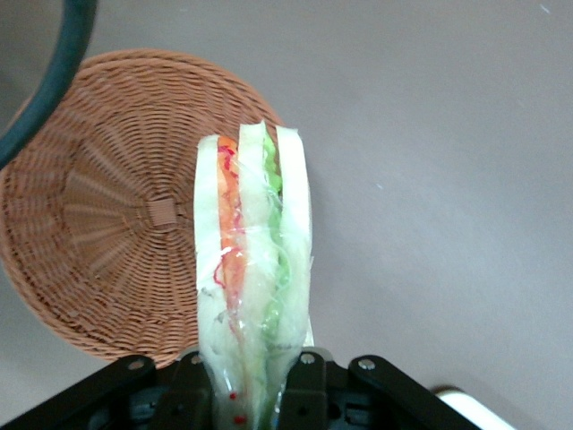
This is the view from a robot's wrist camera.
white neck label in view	False.
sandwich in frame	True.
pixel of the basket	(x=107, y=225)
